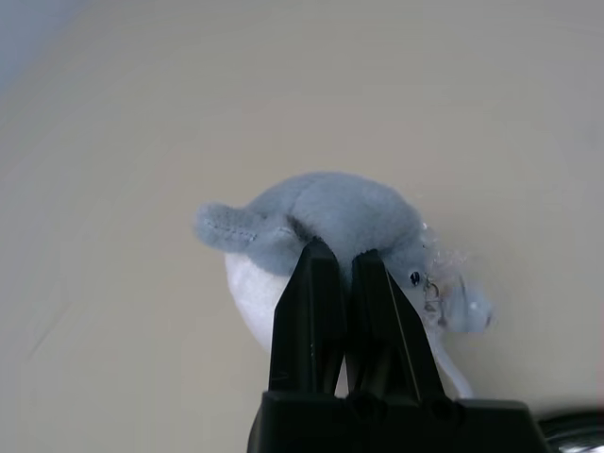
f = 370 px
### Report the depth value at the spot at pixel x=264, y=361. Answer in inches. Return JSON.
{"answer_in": 8.5}

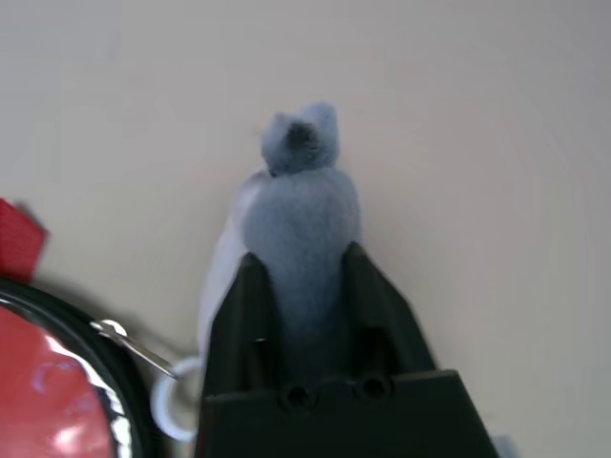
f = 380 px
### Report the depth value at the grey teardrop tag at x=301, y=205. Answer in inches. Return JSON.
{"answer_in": 4.7}

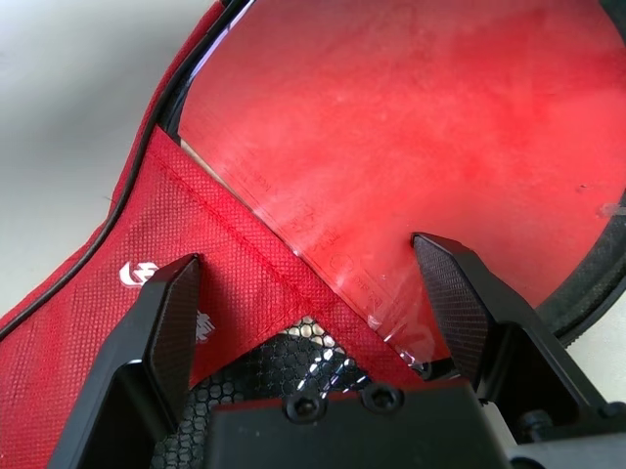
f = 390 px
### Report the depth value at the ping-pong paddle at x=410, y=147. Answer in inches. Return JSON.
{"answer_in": 6.0}

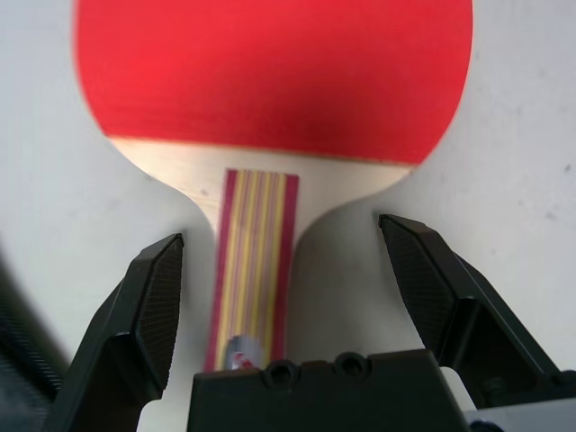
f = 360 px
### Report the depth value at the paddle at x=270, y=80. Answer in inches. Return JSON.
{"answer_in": 6.0}

